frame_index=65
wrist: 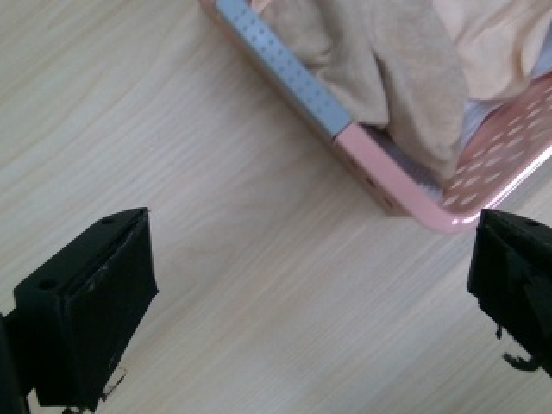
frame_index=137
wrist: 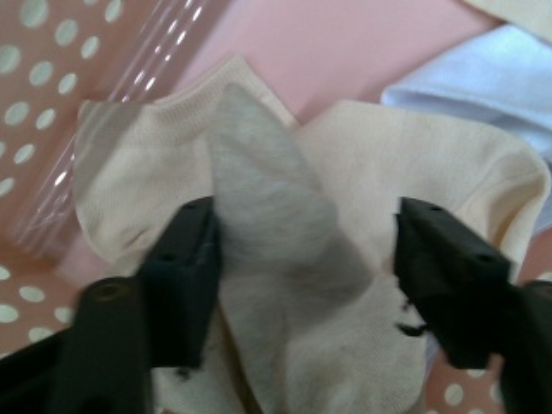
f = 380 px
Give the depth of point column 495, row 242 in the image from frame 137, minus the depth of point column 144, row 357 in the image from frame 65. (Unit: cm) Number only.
-8.7
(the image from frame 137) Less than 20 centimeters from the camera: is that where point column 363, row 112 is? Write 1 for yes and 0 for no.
1
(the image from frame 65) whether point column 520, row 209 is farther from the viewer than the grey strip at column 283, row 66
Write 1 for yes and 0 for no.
1
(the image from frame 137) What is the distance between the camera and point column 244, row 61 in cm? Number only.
14.9
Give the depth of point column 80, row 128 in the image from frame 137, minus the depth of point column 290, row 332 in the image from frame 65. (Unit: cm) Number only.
-8.7
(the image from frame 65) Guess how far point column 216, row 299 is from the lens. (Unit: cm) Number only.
23.3
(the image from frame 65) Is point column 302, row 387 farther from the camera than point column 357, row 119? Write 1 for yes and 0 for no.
1
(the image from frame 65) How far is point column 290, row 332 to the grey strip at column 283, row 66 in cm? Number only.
15.5
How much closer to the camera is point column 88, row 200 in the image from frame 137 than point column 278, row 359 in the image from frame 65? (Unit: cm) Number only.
8.0
